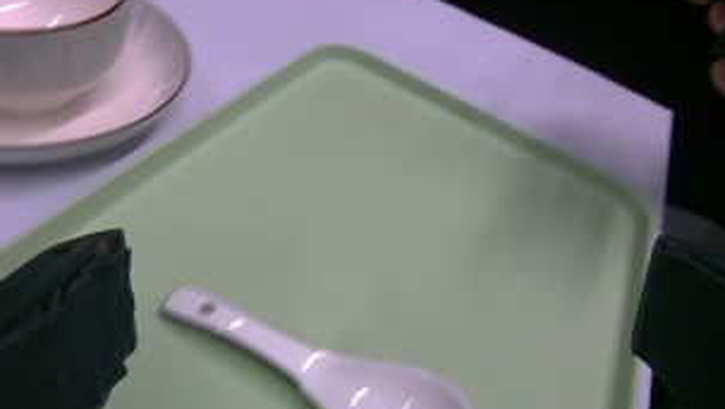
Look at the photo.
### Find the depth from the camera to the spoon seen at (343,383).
Roughly 205 mm.

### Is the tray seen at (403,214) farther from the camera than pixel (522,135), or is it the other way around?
Pixel (522,135).

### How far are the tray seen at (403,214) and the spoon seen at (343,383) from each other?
Roughly 124 mm.

